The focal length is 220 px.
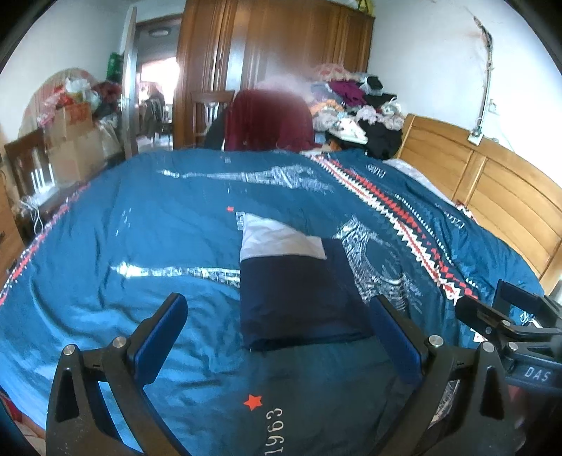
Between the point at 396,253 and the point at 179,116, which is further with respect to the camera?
the point at 179,116

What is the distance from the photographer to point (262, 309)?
0.376 metres

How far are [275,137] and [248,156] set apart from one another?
419 mm

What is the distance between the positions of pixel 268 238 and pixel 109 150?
201.6cm

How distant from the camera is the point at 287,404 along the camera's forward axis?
255 mm

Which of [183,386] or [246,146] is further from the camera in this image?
[246,146]

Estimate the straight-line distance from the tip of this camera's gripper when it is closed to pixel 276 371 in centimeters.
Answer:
26.1

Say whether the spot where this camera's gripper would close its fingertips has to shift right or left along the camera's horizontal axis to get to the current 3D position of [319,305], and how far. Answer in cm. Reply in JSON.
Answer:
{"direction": "right", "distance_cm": 7.7}

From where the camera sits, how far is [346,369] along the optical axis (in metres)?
0.317

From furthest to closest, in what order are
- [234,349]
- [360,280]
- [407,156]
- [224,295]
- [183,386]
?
[407,156] > [360,280] > [224,295] > [234,349] > [183,386]

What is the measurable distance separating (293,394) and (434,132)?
60.52 inches

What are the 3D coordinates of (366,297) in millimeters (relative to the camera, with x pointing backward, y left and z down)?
(-461, -201, 148)

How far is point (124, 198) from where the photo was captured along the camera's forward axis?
2.113 feet

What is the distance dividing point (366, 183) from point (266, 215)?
582 millimetres

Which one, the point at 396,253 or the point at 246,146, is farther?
the point at 246,146

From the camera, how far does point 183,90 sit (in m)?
1.587

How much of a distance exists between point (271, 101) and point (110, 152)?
1.581 meters

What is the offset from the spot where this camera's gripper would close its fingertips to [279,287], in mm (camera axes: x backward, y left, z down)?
(-294, 1, 71)

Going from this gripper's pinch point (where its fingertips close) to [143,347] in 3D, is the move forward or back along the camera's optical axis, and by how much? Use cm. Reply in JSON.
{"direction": "back", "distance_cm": 6.9}

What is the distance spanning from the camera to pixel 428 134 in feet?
3.527

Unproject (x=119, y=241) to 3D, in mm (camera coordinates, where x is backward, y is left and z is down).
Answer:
(-480, 450, 20)

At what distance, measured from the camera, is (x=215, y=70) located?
5.110 feet

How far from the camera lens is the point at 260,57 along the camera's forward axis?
1.558 metres

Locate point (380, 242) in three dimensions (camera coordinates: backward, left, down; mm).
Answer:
(-616, -309, 26)

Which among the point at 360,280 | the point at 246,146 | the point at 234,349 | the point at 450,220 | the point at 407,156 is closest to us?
the point at 234,349

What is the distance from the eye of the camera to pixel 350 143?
1440mm

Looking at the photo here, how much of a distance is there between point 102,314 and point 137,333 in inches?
15.50
